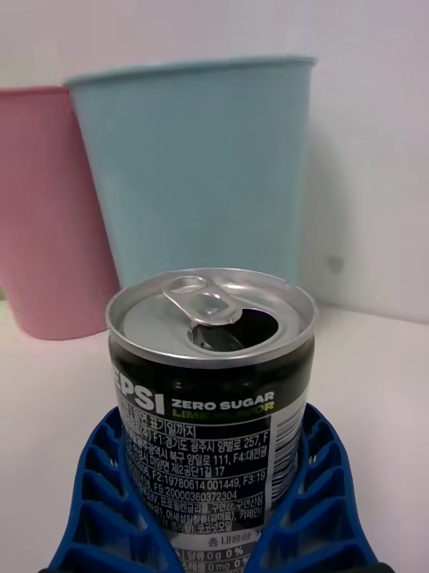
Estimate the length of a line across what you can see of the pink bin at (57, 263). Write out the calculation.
Physical span ≈ 22.0 cm
Edges: (58, 88), (58, 338)
Span in the image = 338 - 88 = 250 px
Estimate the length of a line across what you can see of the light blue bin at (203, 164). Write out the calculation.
Physical span ≈ 12.8 cm
Edges: (93, 173), (301, 169)
Span in the image = sqrt((301 - 93)^2 + (173 - 169)^2) = 208 px
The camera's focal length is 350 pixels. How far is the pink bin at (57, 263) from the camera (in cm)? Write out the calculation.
Depth = focal length * physical span / span in the image = 350 * 22.0 / 250 = 30.8 cm
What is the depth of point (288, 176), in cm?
20.8
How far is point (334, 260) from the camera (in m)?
0.339
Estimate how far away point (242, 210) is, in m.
0.203
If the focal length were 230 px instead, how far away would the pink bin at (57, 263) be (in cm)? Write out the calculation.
Depth = focal length * physical span / span in the image = 230 * 22.0 / 250 = 20.2 cm
